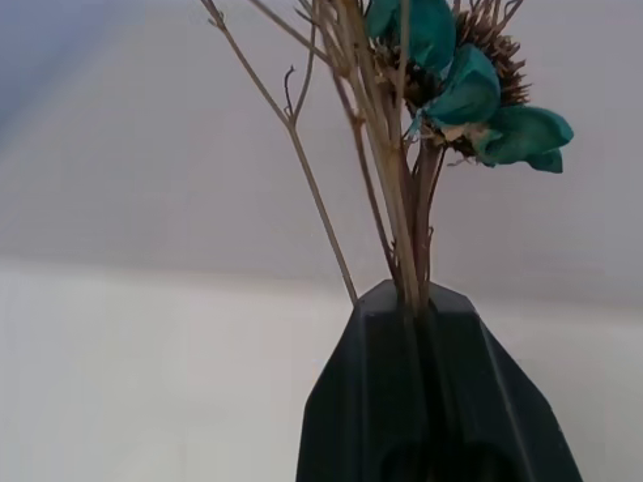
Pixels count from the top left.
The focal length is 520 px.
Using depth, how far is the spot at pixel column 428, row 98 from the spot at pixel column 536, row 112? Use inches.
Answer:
I'd say 0.8 in.
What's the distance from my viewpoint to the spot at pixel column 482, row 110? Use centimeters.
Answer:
Approximately 9.1 cm.
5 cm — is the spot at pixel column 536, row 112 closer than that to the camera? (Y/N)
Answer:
N
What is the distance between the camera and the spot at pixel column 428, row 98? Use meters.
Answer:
It's about 0.093 m away.
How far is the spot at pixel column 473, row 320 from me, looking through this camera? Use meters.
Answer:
0.075 m from the camera.
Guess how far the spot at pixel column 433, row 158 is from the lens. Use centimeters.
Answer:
Its depth is about 9.1 cm.
